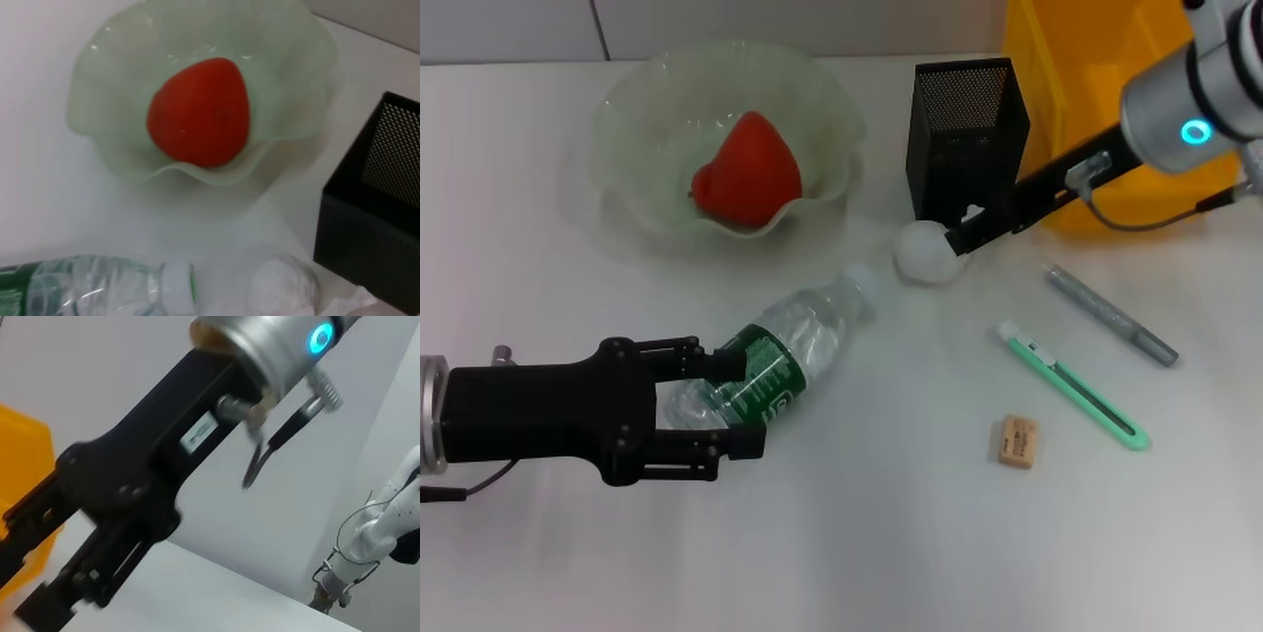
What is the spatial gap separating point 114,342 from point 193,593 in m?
0.293

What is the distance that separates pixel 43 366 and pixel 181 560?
0.261 m

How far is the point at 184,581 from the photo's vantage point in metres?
0.751

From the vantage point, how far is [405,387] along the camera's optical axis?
8.474 ft

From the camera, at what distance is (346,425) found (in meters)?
0.828

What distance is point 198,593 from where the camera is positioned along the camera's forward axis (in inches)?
28.87

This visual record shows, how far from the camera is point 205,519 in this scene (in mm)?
870

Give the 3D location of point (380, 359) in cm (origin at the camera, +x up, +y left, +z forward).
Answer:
(11.2, -16.7, 81.4)

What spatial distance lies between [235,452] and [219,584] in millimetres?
148

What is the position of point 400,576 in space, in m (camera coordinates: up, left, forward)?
(-0.321, -0.597, 2.581)

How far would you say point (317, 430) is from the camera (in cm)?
83.5

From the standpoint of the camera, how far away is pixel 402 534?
2.027 m

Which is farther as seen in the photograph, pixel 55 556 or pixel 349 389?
pixel 349 389

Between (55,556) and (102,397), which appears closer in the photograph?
(55,556)

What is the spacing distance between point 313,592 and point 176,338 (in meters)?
1.525

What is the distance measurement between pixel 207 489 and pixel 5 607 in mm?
348

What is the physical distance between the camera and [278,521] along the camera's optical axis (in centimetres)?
85.4

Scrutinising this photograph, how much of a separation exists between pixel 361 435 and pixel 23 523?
0.492 meters

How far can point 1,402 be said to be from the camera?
893 millimetres

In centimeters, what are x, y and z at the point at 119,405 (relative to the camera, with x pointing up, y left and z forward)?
(7.3, 9.7, 87.1)
